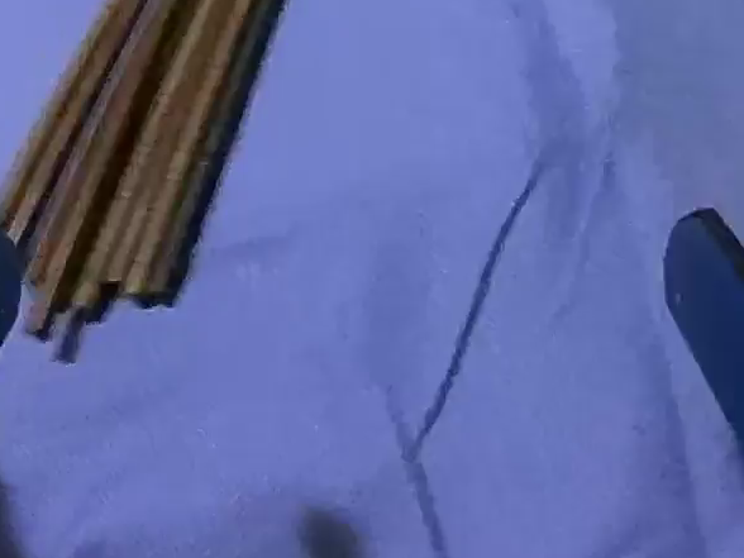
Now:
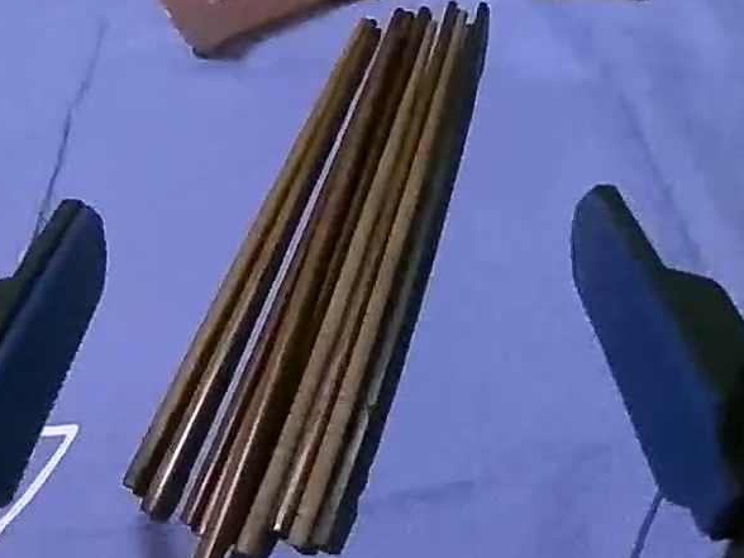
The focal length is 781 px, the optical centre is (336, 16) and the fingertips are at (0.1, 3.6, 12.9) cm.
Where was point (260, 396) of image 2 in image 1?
[99, 154]
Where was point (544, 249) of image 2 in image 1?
[391, 6]
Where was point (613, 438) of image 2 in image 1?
[457, 187]
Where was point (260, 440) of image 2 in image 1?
[98, 195]
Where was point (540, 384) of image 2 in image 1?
[383, 134]
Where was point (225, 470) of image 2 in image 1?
[65, 225]
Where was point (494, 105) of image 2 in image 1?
out of view
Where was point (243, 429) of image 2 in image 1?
[83, 185]
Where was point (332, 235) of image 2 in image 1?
[180, 3]
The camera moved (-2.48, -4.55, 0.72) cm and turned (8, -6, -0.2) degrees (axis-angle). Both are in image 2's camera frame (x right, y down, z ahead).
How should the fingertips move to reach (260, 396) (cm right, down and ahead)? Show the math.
In image 1: (99, 154)
Lens distortion: too large to triangulate
Depth by eye ≈ 22.4 cm
Right of the camera ≈ -2.4 cm
Down from the camera ≈ 12.0 cm
Offset = (right, down, depth) − fingertips = (-2.4, 12.0, 22.4) − (0.1, 3.6, 12.9) = (-2.5, 8.4, 9.5) cm
Between the fingers? no
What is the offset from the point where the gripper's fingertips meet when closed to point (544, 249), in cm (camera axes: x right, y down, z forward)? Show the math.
In image 1: (391, 6)
Lens distortion: too large to triangulate
Depth by eye ≈ 24.4 cm
Right of the camera ≈ 6.9 cm
Down from the camera ≈ 7.7 cm
Offset = (right, down, depth) − fingertips = (6.9, 7.7, 24.4) − (0.1, 3.6, 12.9) = (6.8, 4.1, 11.5) cm
Between the fingers? no
